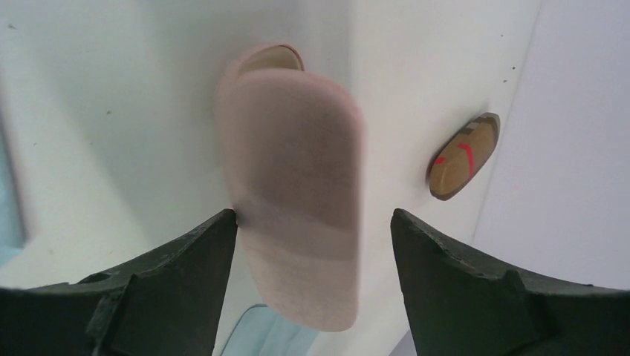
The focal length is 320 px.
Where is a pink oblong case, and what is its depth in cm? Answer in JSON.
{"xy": [287, 114], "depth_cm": 11.4}
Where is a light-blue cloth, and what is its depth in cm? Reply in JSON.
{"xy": [265, 335], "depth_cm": 27.6}
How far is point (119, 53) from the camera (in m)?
0.123
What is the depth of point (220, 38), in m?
0.149
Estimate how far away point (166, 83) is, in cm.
14.0
